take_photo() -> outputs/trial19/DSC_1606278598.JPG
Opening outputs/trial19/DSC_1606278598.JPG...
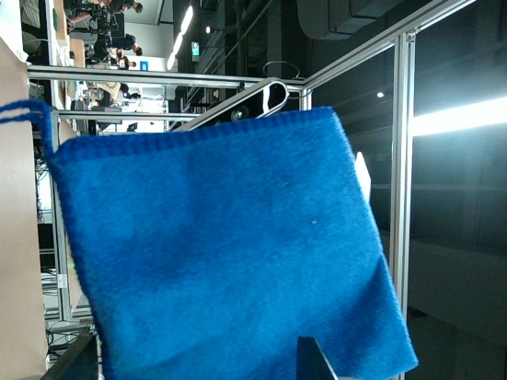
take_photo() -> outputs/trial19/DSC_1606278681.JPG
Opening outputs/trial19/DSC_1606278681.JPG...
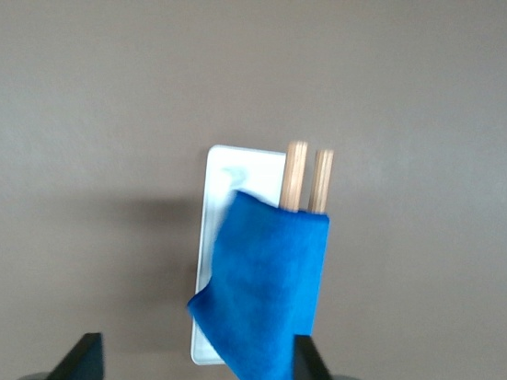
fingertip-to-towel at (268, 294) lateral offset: 4.7 centimetres right
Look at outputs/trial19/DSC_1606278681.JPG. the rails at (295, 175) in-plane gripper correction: 6.6 centimetres right, 9.0 centimetres up
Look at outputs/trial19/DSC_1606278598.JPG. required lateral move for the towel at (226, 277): right
